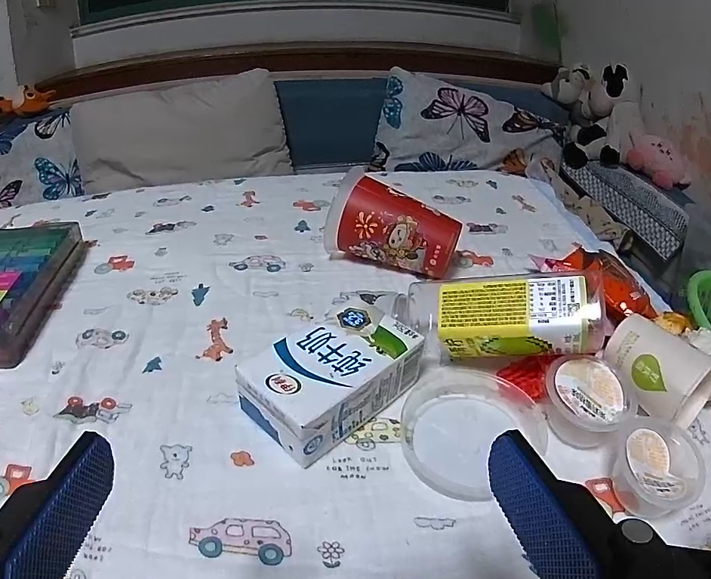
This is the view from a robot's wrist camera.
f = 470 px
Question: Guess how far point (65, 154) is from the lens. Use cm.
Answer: Approximately 109.1 centimetres

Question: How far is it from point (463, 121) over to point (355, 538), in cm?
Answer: Approximately 124.6 centimetres

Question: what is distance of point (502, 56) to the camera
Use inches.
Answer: Approximately 65.2 inches

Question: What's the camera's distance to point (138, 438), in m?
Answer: Approximately 0.264 metres

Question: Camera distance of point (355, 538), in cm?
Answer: Approximately 22.0 centimetres

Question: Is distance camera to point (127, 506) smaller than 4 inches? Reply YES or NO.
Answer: NO

